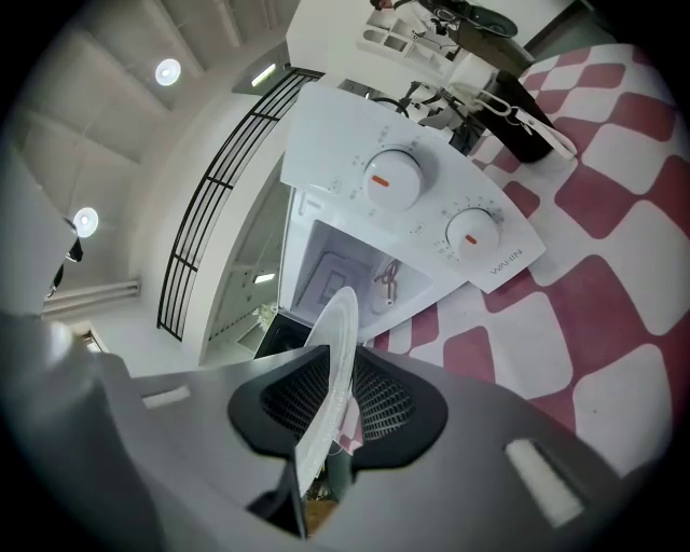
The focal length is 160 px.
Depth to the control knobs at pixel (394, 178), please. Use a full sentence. Looking through the camera, the control knobs at pixel (394, 178) are about 8.7 cm away.
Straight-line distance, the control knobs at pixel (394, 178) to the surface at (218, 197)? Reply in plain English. Straight-line distance, the control knobs at pixel (394, 178) to the surface at (218, 197): 272.2 cm.
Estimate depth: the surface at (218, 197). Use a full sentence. From the look of it, the surface at (218, 197) is 185.0 cm from the camera.
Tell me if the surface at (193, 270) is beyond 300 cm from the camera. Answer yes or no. No
